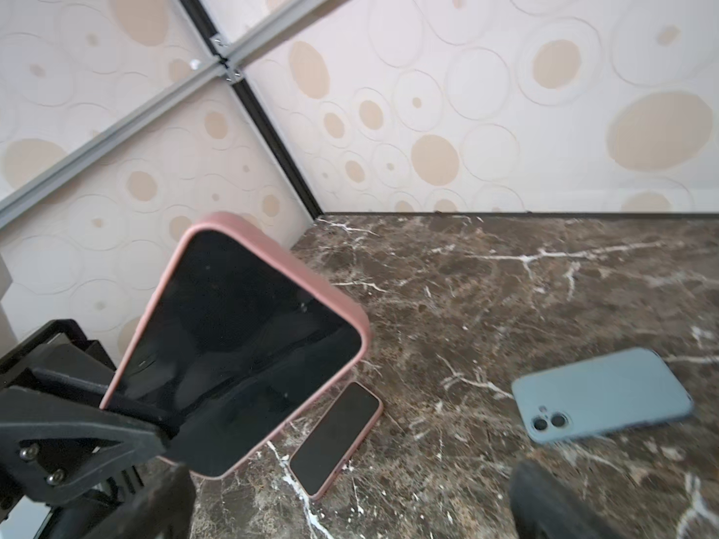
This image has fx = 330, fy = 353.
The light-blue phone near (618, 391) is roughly 75mm across.
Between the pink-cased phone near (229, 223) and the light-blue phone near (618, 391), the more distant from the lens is the light-blue phone.
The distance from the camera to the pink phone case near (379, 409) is 459mm.
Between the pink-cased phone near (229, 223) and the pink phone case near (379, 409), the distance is 402mm.
